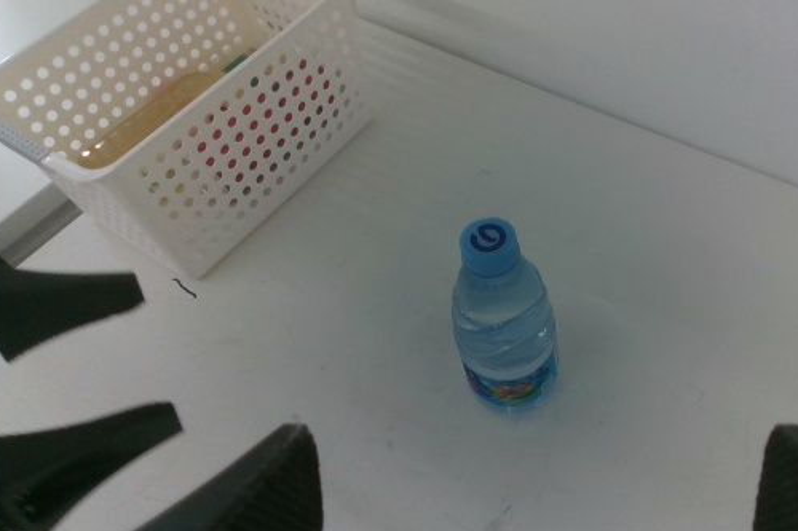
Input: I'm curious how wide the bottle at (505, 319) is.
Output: approximately 2.3 inches
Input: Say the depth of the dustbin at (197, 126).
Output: approximately 20.1 inches
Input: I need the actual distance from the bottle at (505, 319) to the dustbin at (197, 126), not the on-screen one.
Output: approximately 10.7 inches
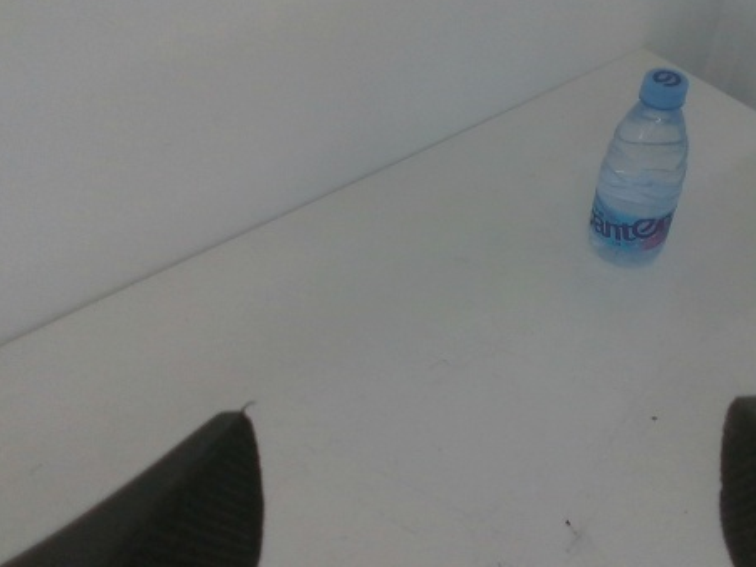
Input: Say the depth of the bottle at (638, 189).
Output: approximately 22.1 inches
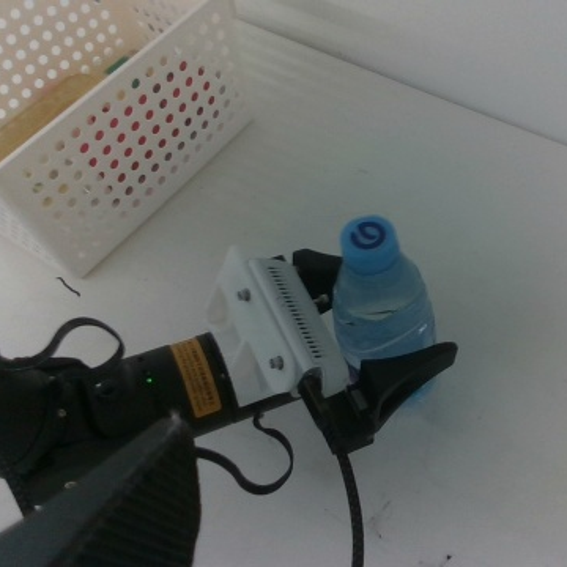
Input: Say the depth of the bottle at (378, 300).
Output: approximately 15.7 inches
